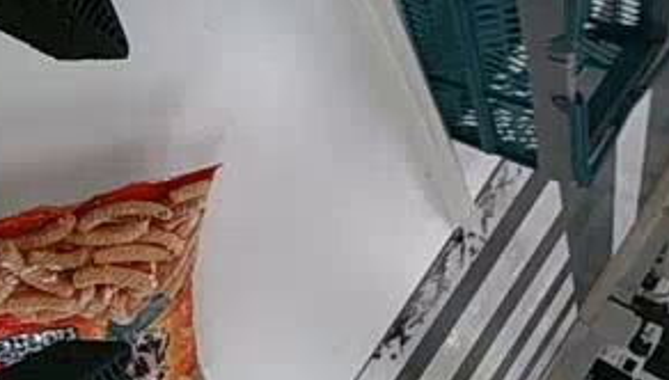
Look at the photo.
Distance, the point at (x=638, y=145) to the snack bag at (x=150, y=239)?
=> The actual distance between the point at (x=638, y=145) and the snack bag at (x=150, y=239) is close to 5224 mm.
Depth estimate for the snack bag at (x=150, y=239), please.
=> The z-distance from the camera to the snack bag at (x=150, y=239) is 274 mm.
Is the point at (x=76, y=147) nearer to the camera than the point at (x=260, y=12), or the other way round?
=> The point at (x=260, y=12) and the point at (x=76, y=147) differ in depth, and the closer of them is the point at (x=76, y=147).
